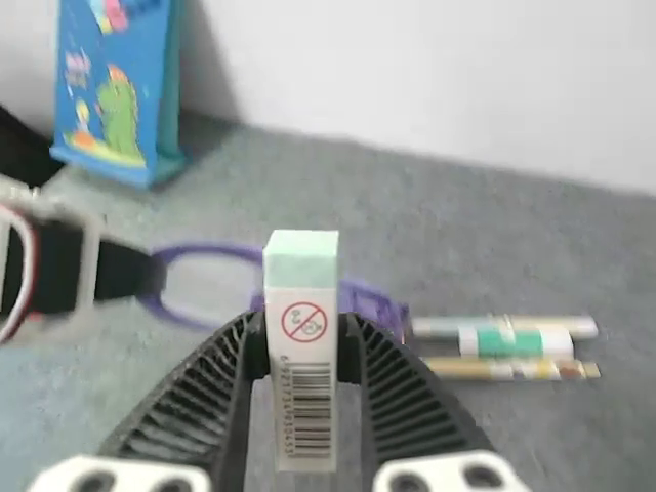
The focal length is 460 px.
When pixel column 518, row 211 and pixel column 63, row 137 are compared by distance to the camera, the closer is pixel column 518, row 211.
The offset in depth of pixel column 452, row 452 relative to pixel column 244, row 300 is -37.8 centimeters.
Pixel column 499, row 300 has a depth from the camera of 40.8 centimeters.
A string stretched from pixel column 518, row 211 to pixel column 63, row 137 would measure 59.4 centimeters.
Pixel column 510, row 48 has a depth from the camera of 43.2 centimeters.
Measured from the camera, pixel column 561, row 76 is 42.7 centimeters away.
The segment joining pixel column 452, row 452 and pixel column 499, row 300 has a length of 35.2 centimeters.
